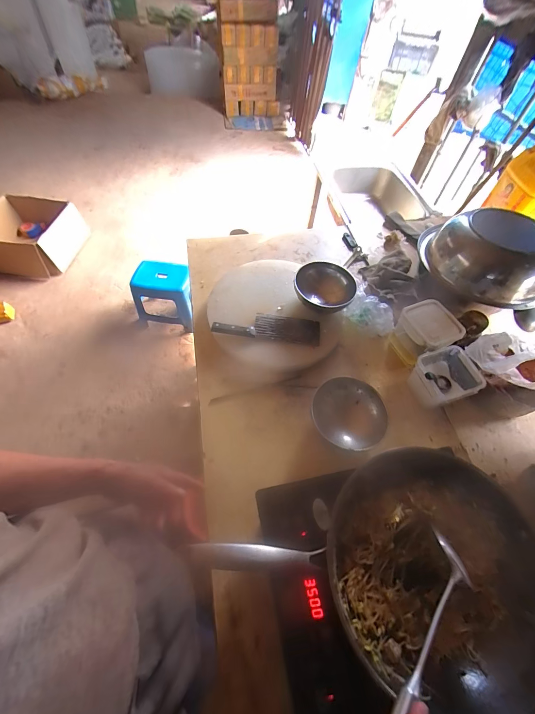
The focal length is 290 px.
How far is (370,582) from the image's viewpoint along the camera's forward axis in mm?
466

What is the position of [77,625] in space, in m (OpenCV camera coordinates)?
(-0.155, 0.220, 0.239)

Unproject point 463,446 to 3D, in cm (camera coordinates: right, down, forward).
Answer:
(46.6, 21.1, 69.5)

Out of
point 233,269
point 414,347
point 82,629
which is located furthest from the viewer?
point 233,269

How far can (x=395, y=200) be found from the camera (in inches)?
71.18

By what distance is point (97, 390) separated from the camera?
5.229 feet

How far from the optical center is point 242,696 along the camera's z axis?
1.508 feet

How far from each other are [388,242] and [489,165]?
59.4 centimetres

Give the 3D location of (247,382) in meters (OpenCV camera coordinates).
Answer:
(-0.051, 0.064, 0.748)

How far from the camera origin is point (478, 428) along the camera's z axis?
2.389 feet

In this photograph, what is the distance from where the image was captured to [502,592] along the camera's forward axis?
0.454m

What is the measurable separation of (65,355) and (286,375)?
1564 millimetres

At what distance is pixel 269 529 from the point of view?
19.83 inches

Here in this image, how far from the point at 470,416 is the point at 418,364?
0.646 feet

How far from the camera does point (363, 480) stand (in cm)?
50.0

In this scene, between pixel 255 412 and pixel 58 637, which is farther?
pixel 255 412

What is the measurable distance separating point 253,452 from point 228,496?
0.339 ft

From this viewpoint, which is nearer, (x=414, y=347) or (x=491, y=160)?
(x=414, y=347)

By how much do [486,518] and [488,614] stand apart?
0.440 feet

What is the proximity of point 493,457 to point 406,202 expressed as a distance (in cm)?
163.7

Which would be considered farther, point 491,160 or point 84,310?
point 84,310

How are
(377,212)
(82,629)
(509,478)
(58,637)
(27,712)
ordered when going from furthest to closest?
(377,212), (509,478), (82,629), (58,637), (27,712)

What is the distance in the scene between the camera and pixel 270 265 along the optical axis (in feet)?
3.105
